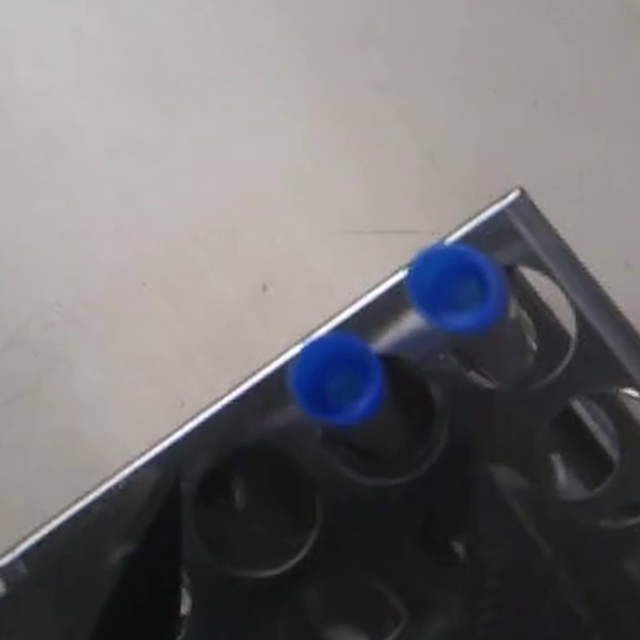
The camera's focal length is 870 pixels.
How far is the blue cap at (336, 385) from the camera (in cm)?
11.3
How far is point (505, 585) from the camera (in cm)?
9.9
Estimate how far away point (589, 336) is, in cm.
14.4
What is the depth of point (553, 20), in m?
0.240
